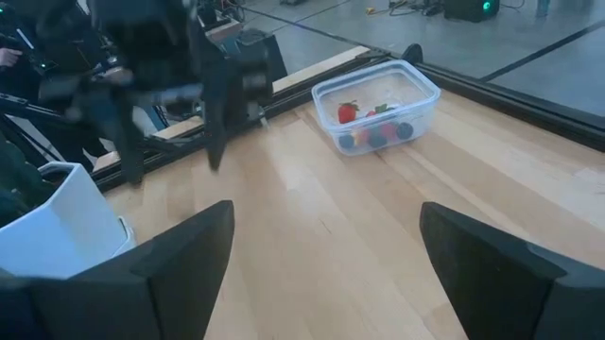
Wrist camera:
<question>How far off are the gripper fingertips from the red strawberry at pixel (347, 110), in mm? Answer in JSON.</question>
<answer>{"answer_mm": 446}</answer>
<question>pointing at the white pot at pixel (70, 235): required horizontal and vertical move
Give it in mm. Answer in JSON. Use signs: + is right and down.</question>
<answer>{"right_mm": -282, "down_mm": 142}</answer>
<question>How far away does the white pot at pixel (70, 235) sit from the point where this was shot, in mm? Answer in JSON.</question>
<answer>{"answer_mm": 352}</answer>
